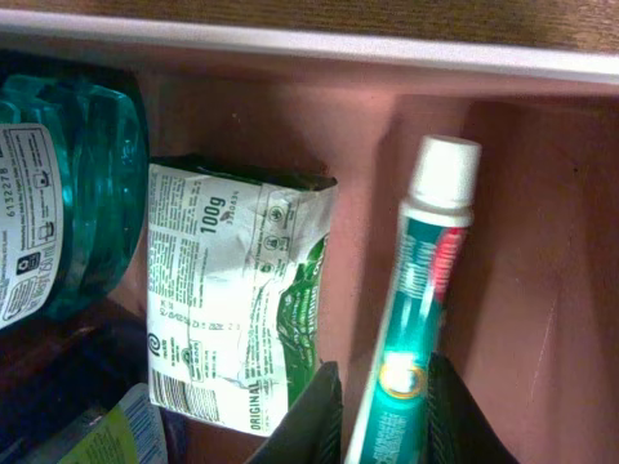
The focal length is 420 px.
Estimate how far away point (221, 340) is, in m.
0.129
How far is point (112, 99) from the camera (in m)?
0.134
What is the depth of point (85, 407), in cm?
14.1
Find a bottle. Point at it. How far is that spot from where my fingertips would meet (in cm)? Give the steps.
Where the fingertips would meet: pixel (366, 384), depth ≈ 9.5 cm
Bottle: pixel (52, 130), depth ≈ 11.3 cm
Ahead = object depth - fingertip depth = 11.3 - 9.5 = 1.8 cm
Right of the fingertips ≈ -8.6 cm
Down from the fingertips ≈ -6.2 cm
Distance = √(ahead² + right² + down²) = √(1.8² + (-8.6)² + (-6.2)²) = 10.8 cm
